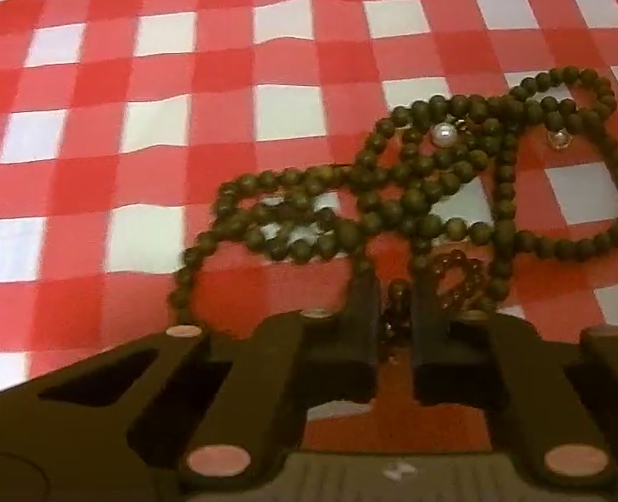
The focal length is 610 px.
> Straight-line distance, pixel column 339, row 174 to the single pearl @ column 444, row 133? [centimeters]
I get 4.4cm.
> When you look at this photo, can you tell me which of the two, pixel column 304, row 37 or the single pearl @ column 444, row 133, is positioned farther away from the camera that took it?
Pixel column 304, row 37 is further.
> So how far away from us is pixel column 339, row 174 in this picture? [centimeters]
It's 22.1cm away.
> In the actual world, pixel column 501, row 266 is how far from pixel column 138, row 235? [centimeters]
Around 12.7cm, point to point.
